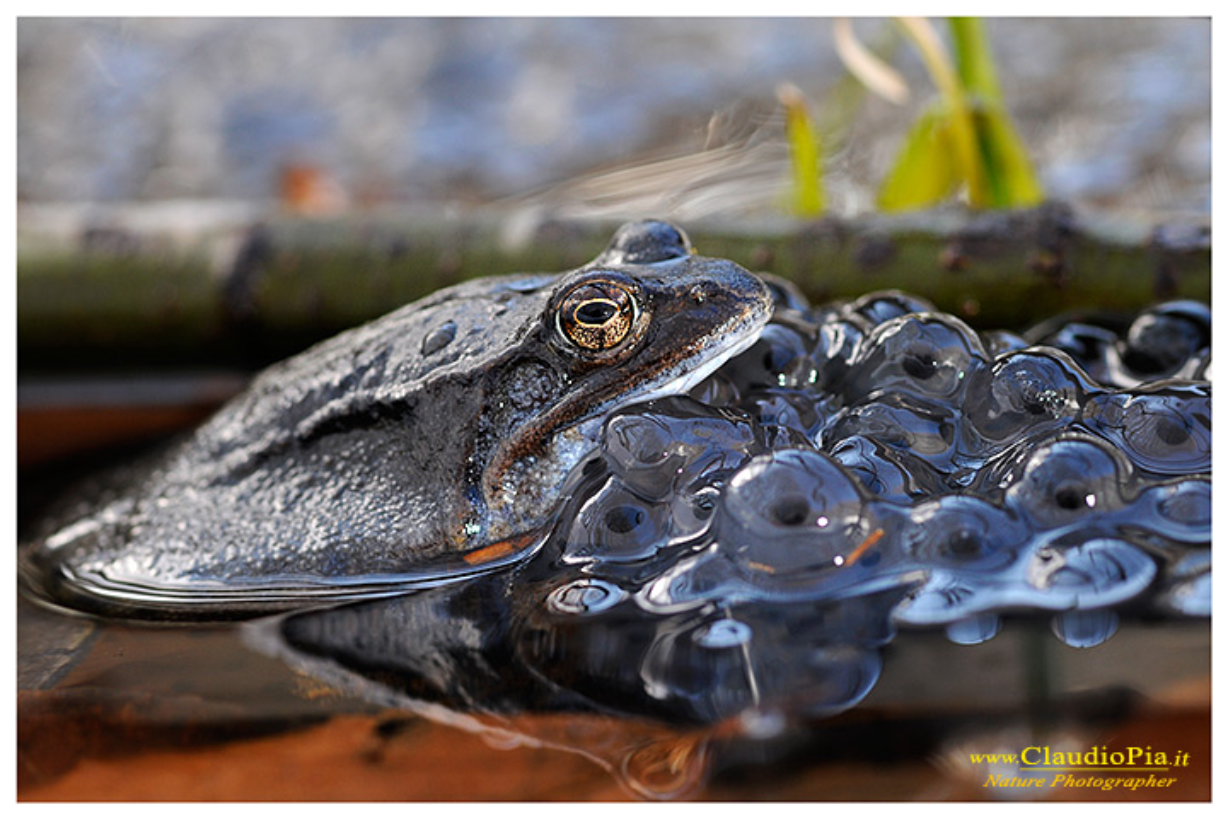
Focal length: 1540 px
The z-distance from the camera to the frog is 114 mm.
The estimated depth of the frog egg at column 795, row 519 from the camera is 98 mm.
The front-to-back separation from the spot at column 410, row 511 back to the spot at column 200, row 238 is 41 mm.
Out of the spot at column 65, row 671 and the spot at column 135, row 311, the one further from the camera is the spot at column 135, row 311.
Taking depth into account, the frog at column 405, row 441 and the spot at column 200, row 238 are 51 mm apart.
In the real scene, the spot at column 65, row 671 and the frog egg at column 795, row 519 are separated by 50 mm, point to point.
